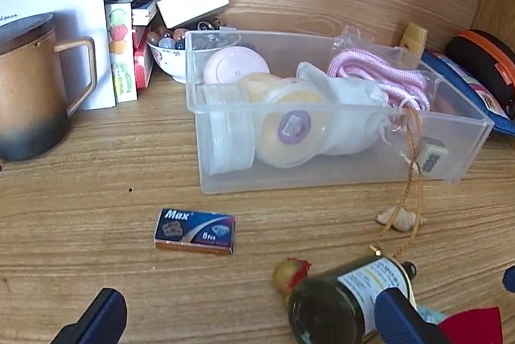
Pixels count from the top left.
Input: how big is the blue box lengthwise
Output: I'd say 48 mm.
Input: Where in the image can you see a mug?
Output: x=19, y=90
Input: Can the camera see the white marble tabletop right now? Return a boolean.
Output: false
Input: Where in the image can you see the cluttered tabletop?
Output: x=201, y=323
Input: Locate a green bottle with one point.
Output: x=341, y=307
